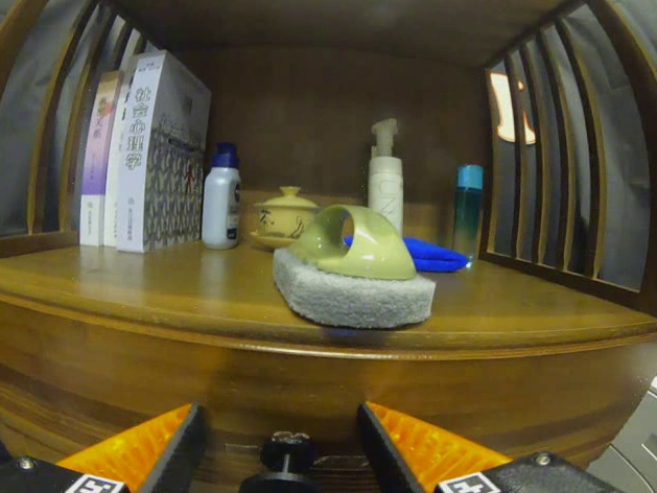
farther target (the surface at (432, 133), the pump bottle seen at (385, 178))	The surface at (432, 133).
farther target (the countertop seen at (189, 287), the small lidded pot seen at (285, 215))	The small lidded pot.
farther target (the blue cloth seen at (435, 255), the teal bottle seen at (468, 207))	The teal bottle.
